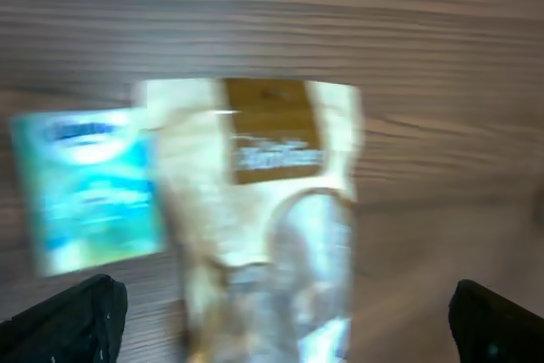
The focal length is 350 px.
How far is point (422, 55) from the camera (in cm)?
29.0
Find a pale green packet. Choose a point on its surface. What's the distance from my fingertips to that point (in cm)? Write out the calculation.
Where the fingertips would meet: at (281, 295), depth: about 9.5 cm
Pale green packet: at (82, 150), depth: about 15.3 cm
Forward = object depth - fingertip depth = 15.3 - 9.5 = 5.8 cm
Right of the fingertips: about -9.0 cm
Down from the fingertips: about -4.4 cm
Distance = sqrt(forward^2 + right^2 + down^2) = sqrt(5.8^2 + (-9.0)^2 + (-4.4)^2) = 11.6 cm
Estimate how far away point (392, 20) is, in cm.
26.9
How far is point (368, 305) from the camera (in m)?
0.30
